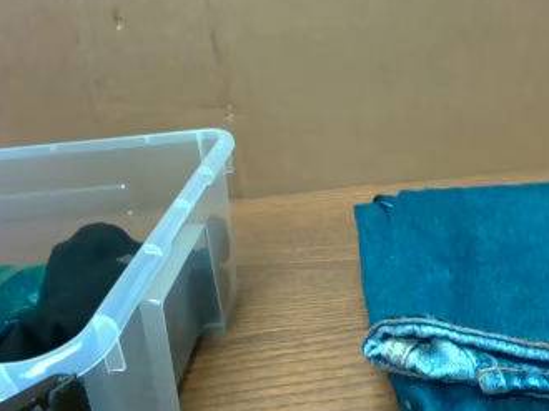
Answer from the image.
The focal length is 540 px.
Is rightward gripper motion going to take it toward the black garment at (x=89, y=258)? no
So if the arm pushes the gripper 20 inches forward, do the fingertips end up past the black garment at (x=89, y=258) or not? yes
